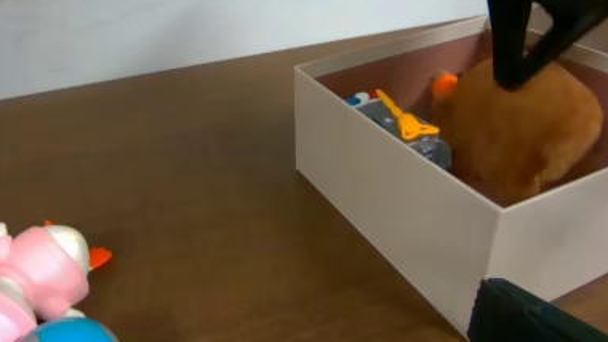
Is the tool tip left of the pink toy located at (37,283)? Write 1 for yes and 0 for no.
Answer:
0
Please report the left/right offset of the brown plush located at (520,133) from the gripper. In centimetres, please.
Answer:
19.3 cm to the right
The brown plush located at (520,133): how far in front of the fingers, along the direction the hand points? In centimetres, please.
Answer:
23.3 cm
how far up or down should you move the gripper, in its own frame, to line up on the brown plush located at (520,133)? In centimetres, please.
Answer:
8.2 cm down
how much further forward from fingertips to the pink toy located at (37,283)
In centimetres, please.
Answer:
15.6 cm
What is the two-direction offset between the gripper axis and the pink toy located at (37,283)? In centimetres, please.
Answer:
10.9 cm to the left; 14.0 cm down
